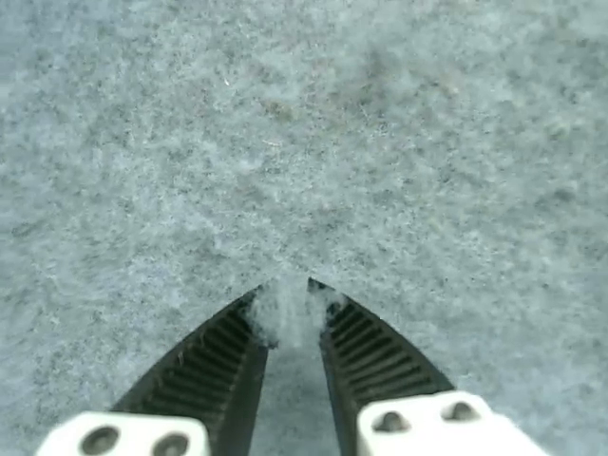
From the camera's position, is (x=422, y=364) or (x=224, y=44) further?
(x=224, y=44)

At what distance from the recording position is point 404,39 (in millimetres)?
137

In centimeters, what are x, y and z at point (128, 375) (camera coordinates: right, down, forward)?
(-5.7, 4.8, 14.1)

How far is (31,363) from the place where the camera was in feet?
0.479

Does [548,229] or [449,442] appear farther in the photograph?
[548,229]

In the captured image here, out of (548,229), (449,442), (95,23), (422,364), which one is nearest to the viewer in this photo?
(449,442)

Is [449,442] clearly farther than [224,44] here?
No

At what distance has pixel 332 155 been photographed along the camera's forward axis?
137 mm

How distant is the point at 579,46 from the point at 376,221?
0.266 ft

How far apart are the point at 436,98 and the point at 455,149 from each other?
17mm

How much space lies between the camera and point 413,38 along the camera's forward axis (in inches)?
5.36

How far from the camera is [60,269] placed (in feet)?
0.479

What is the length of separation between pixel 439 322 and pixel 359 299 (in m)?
0.025

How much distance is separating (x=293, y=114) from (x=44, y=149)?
0.287 feet

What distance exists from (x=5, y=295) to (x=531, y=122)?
0.595 feet

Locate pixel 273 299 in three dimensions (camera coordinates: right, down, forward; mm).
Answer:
(-9, 20, 122)

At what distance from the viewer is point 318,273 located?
0.444ft

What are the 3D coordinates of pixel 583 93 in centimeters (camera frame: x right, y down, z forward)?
(8.4, -4.0, 12.9)

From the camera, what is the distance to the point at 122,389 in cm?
14.1

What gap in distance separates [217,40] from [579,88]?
11.5 cm

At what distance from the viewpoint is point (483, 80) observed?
0.436 ft

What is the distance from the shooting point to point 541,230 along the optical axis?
12.8cm

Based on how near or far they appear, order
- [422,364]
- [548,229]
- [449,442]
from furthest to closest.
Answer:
[548,229], [422,364], [449,442]
